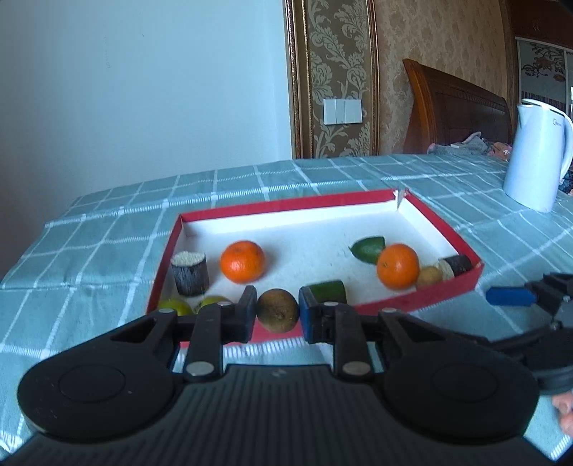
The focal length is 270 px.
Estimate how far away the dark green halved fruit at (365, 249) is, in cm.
29.0
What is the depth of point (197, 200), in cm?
46.0
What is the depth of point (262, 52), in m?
0.729
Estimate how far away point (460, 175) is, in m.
0.547
